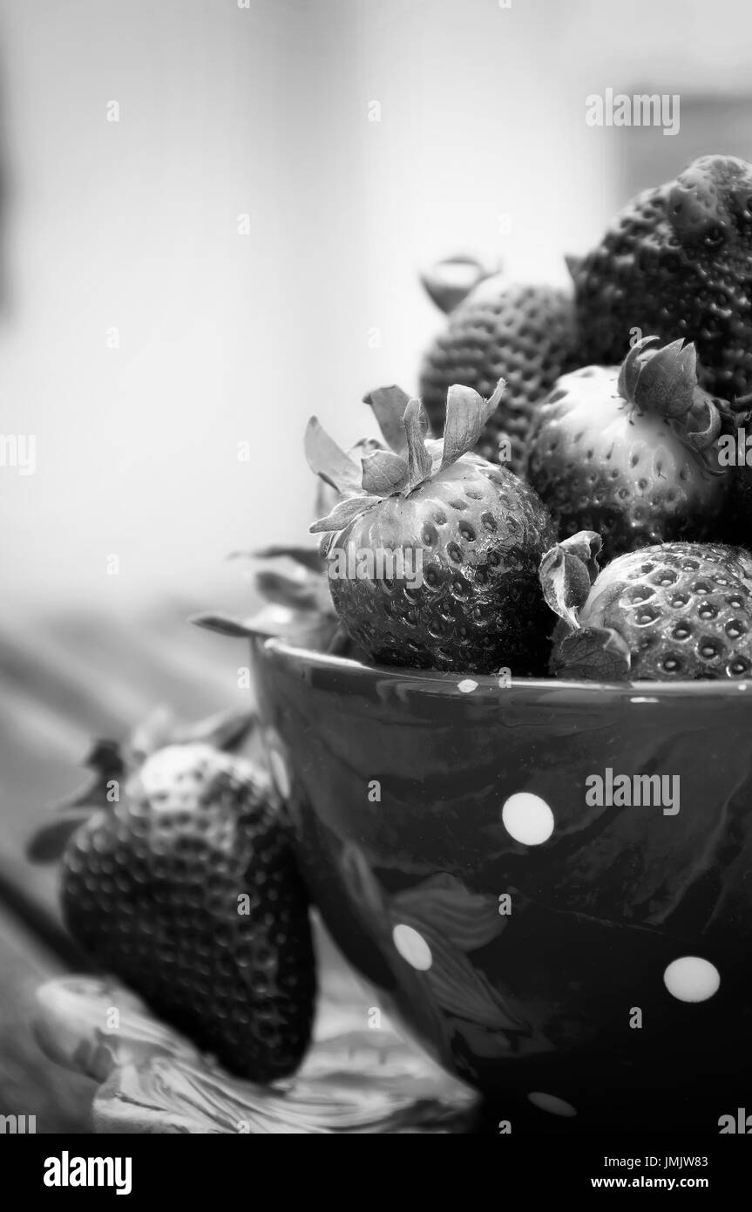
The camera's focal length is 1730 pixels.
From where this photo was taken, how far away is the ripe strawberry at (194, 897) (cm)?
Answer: 23.7
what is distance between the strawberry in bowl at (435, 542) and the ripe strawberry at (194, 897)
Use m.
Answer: 0.069
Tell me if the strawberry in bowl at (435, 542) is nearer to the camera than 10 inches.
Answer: Yes.
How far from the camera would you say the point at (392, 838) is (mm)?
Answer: 204
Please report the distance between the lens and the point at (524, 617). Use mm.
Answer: 201
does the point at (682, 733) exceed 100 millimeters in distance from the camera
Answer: Yes.
